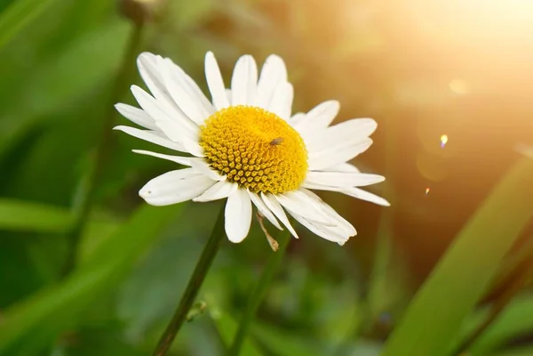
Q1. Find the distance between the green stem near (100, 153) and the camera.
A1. It's roughly 8.5 in from the lens.

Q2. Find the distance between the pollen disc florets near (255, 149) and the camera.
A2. It's roughly 6.2 in from the lens.

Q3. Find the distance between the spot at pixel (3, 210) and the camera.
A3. It's roughly 9.0 in from the lens.

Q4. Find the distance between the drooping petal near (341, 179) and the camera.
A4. It's roughly 6.5 in from the lens.

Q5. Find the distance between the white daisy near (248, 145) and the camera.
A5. It's roughly 6.3 in from the lens.

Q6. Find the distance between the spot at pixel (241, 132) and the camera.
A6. It's roughly 6.3 in from the lens.

